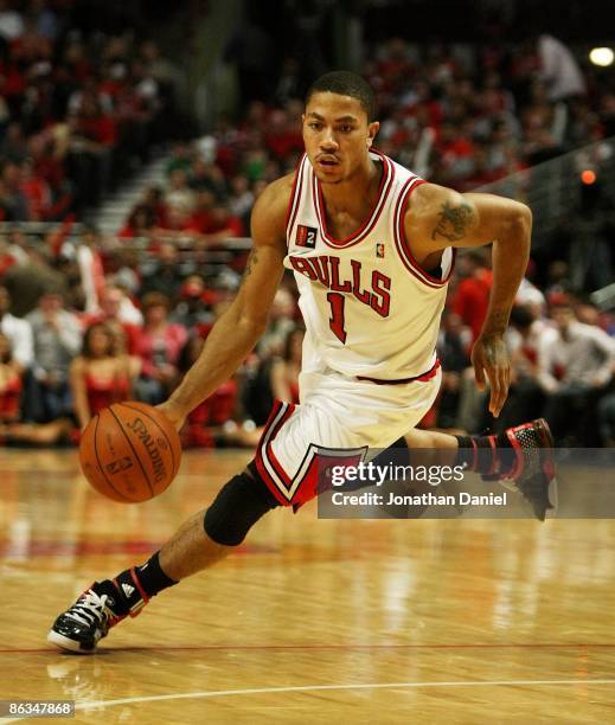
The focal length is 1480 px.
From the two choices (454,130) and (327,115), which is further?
(454,130)

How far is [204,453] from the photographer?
1366 centimetres

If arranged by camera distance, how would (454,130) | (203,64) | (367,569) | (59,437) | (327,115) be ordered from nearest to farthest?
(327,115) → (367,569) → (59,437) → (454,130) → (203,64)

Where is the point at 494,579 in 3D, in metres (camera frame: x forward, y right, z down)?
(6.87, 0.87, 1.01)

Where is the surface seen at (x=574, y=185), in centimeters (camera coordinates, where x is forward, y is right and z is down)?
(1745, 314, -208)

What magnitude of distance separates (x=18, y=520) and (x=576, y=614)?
3.94 metres

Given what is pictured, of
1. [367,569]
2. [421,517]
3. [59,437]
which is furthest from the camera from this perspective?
[59,437]

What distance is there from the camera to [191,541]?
5.20m

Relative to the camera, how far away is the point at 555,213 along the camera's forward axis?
57.5 ft

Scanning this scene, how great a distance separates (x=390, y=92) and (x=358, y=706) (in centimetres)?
1808

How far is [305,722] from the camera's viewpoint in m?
4.15

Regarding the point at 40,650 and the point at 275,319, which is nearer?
the point at 40,650

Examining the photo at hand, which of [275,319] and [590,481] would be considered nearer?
[590,481]

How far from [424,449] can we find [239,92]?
57.9 feet

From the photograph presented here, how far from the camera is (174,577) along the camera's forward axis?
17.2ft

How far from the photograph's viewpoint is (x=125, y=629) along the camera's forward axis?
18.7 ft

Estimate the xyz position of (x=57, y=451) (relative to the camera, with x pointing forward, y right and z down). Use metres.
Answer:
(13.68, -2.31, 0.83)

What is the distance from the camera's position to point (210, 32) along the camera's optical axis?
2334 cm

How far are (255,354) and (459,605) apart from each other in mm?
8723

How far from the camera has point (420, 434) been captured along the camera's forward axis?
5941mm

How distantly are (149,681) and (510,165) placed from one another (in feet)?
46.0

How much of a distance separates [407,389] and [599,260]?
39.5 ft

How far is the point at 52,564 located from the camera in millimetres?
7141
